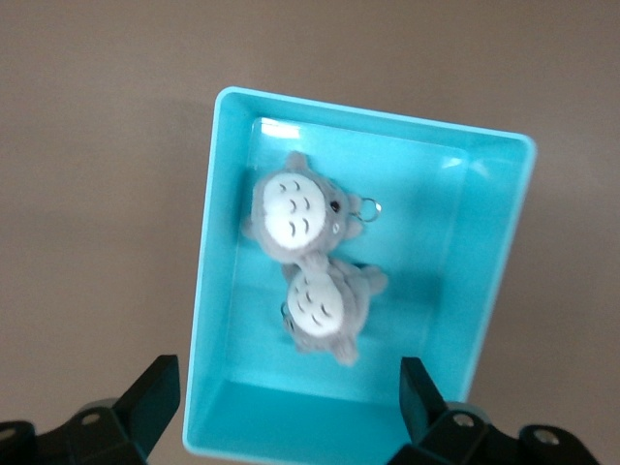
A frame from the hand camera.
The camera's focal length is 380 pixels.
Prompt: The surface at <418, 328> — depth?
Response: I'd estimate 16.6 inches.

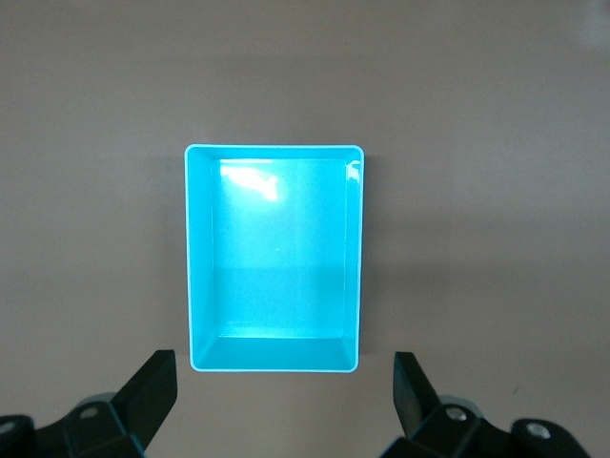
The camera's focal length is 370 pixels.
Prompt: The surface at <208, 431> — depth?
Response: I'd estimate 25.7 inches.

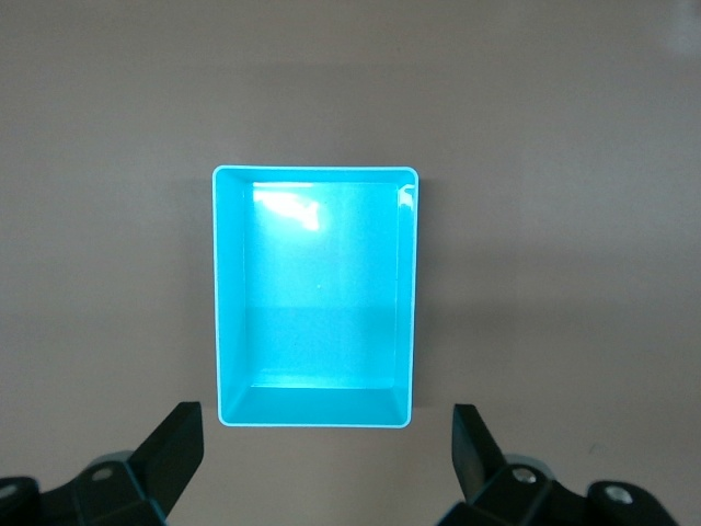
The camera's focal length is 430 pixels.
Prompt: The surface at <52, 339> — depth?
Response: I'd estimate 24.4 inches.

